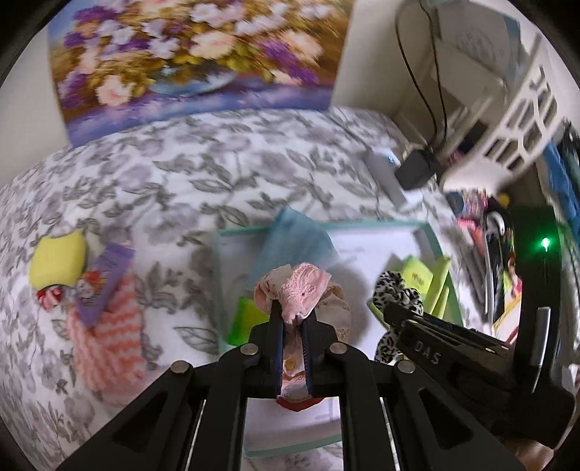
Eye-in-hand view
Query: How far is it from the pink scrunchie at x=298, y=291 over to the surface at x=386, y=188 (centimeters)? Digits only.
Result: 28.2
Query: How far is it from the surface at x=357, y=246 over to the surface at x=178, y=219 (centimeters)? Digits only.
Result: 22.5
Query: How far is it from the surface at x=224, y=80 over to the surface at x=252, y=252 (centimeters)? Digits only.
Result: 32.2
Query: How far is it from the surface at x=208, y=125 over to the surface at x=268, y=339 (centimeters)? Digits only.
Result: 38.0
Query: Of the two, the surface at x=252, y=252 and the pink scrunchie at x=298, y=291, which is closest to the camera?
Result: pink scrunchie at x=298, y=291
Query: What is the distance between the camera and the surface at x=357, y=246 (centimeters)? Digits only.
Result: 27.1
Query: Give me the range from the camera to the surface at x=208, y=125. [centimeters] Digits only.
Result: 33.3
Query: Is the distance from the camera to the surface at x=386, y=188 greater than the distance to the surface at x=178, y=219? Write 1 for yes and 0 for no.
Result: 1
